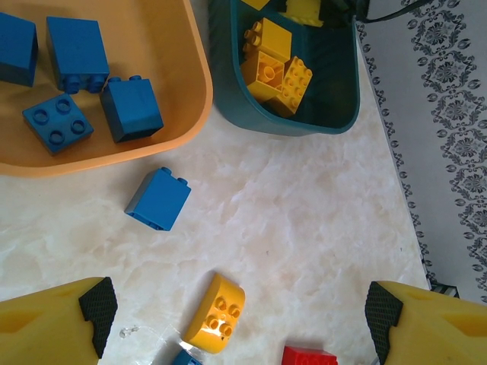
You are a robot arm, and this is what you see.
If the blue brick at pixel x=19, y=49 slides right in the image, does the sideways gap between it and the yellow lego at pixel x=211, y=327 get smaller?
yes
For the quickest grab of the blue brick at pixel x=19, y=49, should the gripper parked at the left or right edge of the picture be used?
left
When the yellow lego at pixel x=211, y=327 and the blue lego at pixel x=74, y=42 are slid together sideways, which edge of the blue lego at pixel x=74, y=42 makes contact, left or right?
right
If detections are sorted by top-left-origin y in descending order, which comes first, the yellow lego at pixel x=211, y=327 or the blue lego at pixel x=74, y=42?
the yellow lego
